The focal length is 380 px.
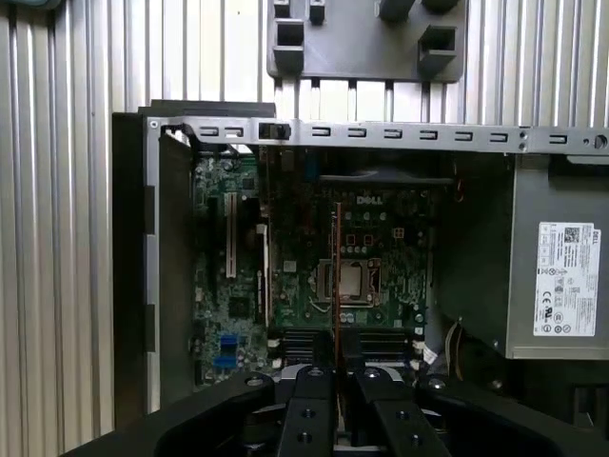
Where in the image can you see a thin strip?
(338,267)

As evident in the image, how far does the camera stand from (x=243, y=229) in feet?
1.26

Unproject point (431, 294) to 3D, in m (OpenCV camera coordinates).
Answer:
(0.137, 0.067, 0.407)

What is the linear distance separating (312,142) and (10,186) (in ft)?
1.19

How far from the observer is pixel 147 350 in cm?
24.4

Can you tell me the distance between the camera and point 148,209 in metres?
0.24

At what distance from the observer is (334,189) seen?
390mm

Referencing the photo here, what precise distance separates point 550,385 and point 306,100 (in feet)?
1.20

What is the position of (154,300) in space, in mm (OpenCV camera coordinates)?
(-98, 44, 243)

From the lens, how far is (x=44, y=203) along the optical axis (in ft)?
1.31

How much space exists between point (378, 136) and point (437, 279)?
217mm

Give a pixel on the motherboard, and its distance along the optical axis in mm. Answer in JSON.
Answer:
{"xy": [295, 285], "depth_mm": 396}

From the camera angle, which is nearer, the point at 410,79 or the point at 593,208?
the point at 593,208

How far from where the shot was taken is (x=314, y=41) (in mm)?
389

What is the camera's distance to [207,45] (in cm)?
39.4

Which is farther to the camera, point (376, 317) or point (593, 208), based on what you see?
point (376, 317)

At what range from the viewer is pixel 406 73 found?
392mm

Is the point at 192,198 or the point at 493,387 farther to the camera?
the point at 493,387

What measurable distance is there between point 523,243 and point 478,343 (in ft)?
0.66
